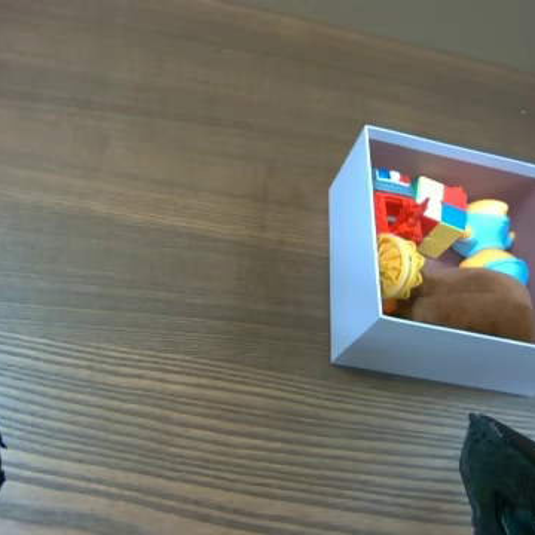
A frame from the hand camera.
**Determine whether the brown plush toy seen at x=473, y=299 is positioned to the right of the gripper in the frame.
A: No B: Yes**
B

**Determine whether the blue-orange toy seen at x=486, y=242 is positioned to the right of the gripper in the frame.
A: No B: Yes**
B

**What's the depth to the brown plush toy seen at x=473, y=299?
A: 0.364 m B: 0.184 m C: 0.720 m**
A

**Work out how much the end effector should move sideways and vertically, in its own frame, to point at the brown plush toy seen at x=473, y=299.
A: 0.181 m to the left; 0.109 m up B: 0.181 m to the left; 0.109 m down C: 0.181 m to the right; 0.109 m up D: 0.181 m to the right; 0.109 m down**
D

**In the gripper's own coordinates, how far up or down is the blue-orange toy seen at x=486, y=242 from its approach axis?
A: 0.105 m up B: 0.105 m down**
B

